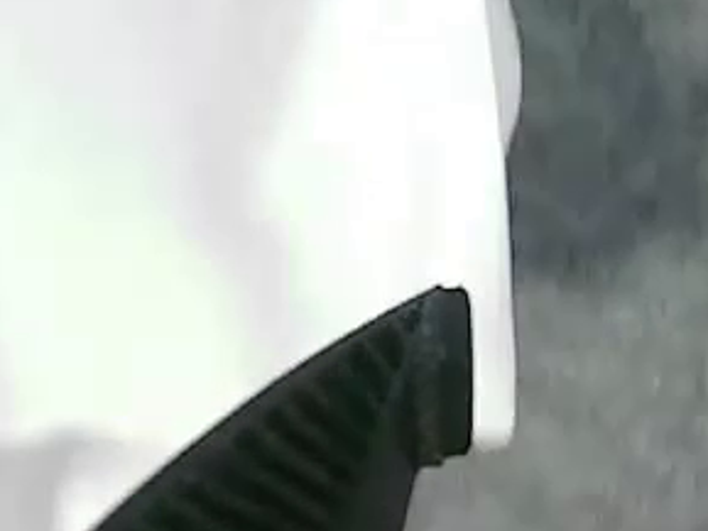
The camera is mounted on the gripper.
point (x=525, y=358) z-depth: 203 mm
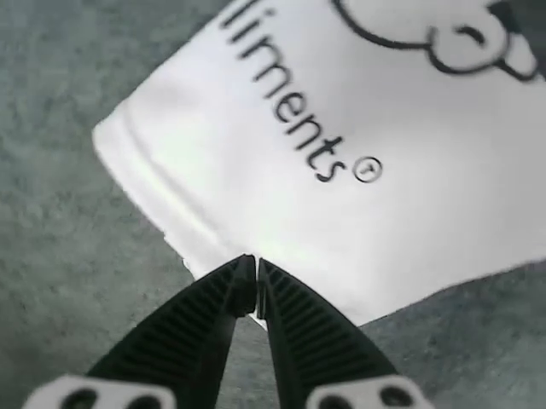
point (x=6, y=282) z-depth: 214 mm
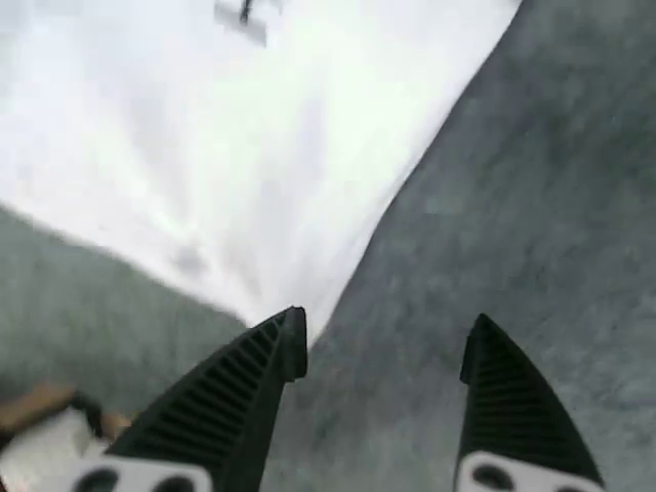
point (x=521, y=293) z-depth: 211 mm
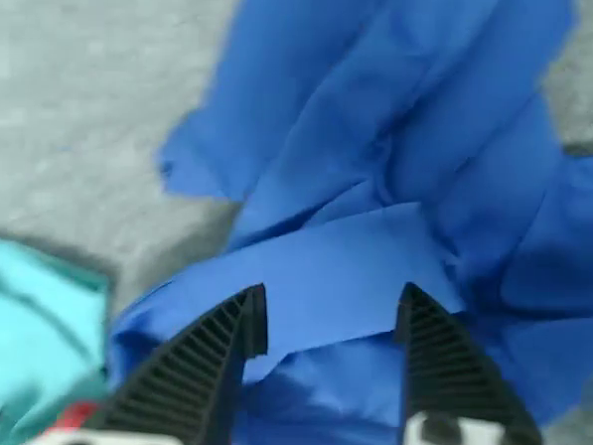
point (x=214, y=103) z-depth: 214 mm
